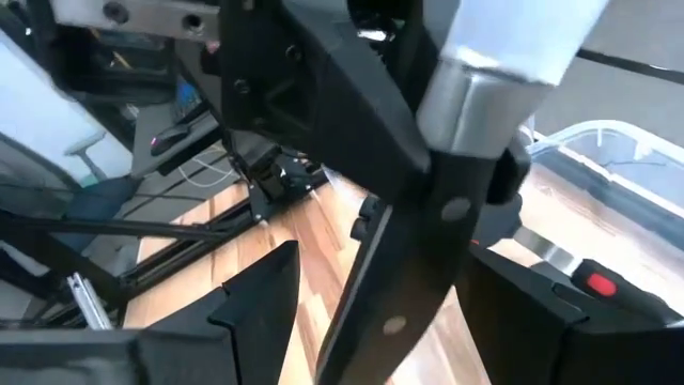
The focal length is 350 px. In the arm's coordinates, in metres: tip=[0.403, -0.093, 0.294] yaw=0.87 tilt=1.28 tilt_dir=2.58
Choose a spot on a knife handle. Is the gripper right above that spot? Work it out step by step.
Knife handle: at (412, 257)
Going straight down, the gripper lands at: (381, 250)
Offset right in the picture ≈ 0.013 m
Offset up in the picture ≈ -0.027 m
Picture right, in the arm's axes = (cos(yaw), sin(yaw)) = (cos(0.87), sin(0.87)) = (0.645, 0.764)
Picture up, in the arm's axes = (-sin(yaw), cos(yaw)) = (-0.764, 0.645)
Move = offset right × picture right + offset up × picture up = 0.013 × (0.645, 0.764) + (-0.027) × (-0.764, 0.645) = (0.029, -0.007) m
Target = tip + move = (0.403, -0.093) + (0.029, -0.007) = (0.432, -0.100) m
Length of the move = √(0.029² + (-0.007)²) = 0.030 m
Lined up (within 0.02 m)? 0.030 ≥ 0.02, so no
